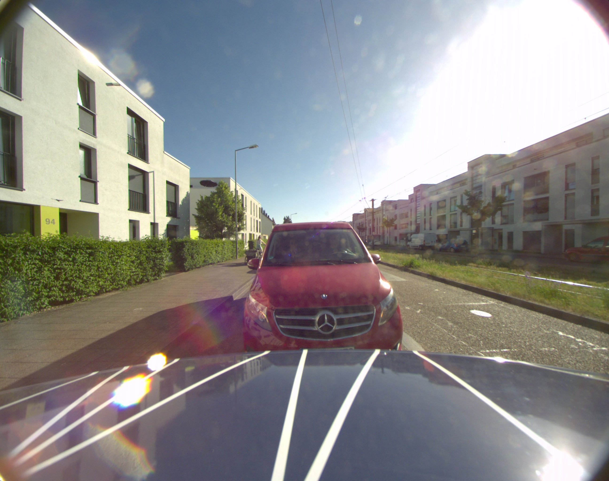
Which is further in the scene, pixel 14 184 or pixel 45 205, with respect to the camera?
pixel 45 205

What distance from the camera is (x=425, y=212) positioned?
44.2 metres

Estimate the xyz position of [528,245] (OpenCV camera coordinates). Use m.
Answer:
(25.17, 0.33, 24.21)

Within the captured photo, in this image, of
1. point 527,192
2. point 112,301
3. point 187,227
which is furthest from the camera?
point 527,192

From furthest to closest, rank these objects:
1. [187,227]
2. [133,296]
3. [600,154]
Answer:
[600,154]
[187,227]
[133,296]

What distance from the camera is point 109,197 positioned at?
9766 millimetres

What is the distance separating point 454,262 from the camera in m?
13.8

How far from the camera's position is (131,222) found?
11175 mm

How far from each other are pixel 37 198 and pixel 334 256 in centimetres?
1010

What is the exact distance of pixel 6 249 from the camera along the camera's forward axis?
3.80 metres

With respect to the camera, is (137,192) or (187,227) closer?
(137,192)

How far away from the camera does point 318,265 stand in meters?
3.38

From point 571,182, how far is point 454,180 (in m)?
17.8

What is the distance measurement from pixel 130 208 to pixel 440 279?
1465cm

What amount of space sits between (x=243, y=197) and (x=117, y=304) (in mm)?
28522

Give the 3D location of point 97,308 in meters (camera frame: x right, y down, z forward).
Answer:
(-4.88, 1.52, 5.00)

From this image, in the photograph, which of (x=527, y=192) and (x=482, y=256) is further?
(x=527, y=192)

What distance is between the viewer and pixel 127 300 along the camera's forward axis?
5.68 m

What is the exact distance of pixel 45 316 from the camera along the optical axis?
4451mm

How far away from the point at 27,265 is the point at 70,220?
7.17 meters

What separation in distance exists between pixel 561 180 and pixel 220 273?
1262 inches

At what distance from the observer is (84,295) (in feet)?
16.8

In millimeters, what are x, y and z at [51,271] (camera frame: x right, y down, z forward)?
(-5221, 581, 4389)
